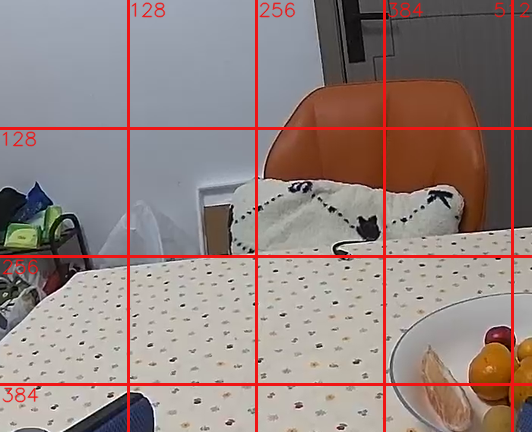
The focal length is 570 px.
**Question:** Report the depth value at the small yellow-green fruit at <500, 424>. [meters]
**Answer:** 0.32 m

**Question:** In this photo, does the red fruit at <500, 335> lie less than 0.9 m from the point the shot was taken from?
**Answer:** yes

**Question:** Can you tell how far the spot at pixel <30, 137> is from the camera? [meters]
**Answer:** 2.07 m

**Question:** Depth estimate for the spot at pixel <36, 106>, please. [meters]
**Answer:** 2.02 m

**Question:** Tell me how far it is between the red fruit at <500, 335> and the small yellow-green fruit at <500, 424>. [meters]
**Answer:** 0.11 m

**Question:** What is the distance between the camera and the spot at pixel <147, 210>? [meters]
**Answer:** 1.87 m

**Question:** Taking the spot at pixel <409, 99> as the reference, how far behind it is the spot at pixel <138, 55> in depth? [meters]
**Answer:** 0.80 m

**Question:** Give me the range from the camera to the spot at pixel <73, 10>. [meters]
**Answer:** 1.89 m

